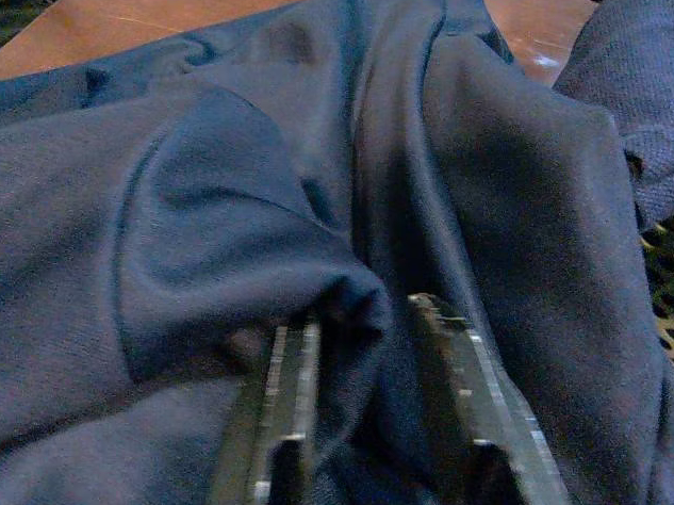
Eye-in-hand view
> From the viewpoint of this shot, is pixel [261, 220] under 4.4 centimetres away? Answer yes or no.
No
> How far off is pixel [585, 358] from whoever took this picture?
Close to 8.5 centimetres.
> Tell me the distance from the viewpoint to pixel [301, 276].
Approximately 8.2 centimetres.
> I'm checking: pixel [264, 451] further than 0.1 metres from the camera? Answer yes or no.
No
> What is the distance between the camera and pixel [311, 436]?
The depth is 6.3 centimetres.
